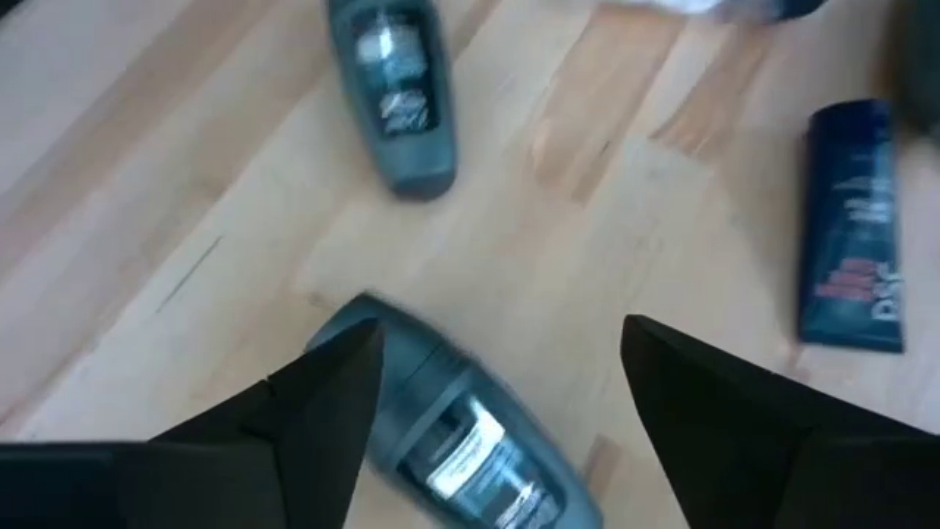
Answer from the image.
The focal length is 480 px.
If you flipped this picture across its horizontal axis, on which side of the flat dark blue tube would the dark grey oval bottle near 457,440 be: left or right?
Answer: left
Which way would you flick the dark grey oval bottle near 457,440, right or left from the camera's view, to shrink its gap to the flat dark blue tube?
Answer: right
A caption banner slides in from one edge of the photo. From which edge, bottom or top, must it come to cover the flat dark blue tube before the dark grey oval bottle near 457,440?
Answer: top
